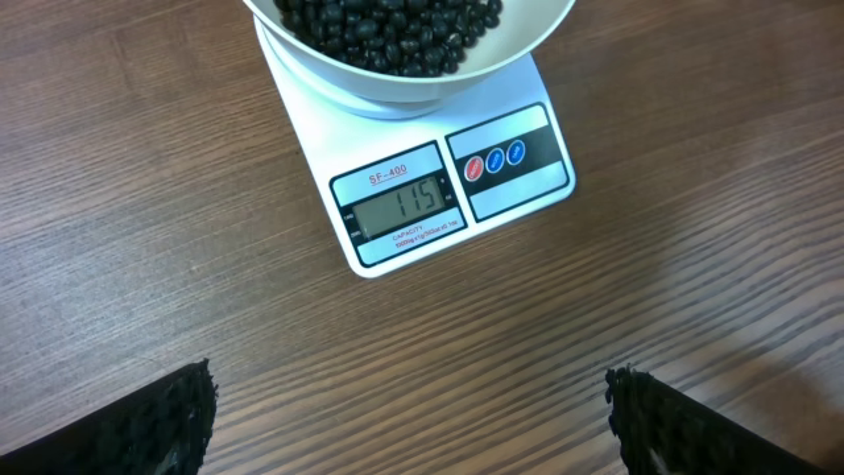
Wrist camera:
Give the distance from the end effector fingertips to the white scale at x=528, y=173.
196 millimeters
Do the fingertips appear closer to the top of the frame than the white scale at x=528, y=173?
no
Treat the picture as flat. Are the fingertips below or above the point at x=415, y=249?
below
